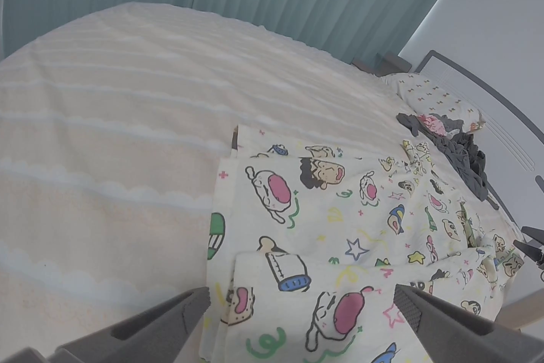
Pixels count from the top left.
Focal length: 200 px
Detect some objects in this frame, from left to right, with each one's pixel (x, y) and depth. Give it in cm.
white patterned pillow: [444, 113]; 90.5 cm
dark gray clothing: [465, 156]; 65.7 cm

